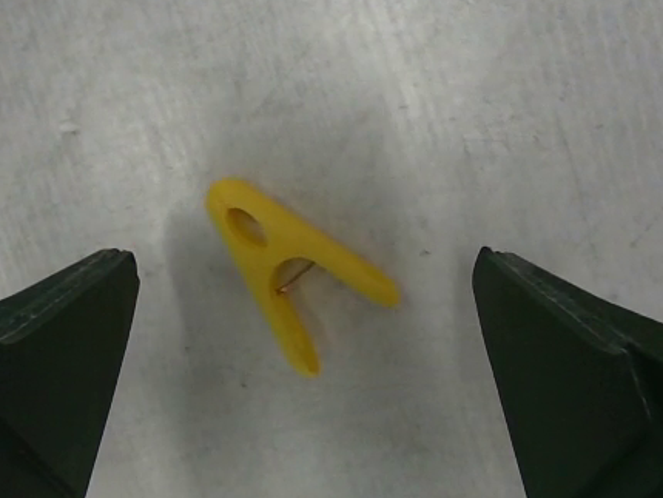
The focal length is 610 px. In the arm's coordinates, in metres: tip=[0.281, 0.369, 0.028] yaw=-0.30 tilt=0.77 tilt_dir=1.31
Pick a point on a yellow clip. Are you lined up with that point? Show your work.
Yellow clip: at (286, 264)
Where the gripper would land, going straight down: (295, 245)
Gap right in the image ≈ -0.003 m
Gap up in the image ≈ -0.007 m
Image right, in the arm's axes = (cos(yaw), sin(yaw)) = (cos(-0.30), sin(-0.30)) = (0.955, -0.296)
Image up, in the arm's axes = (-sin(yaw), cos(yaw)) = (0.296, 0.955)
Move = gap right × image right + gap up × image up = -0.003 × (0.955, -0.296) + (-0.007) × (0.296, 0.955) = (-0.005, -0.006) m
New position = tip + move = (0.281, 0.369) + (-0.005, -0.006) = (0.276, 0.363) m
Length of the move = √((-0.005)² + (-0.006)²) = 0.008 m
Lined up (within 0.02 m)? 0.008 < 0.02, so yes
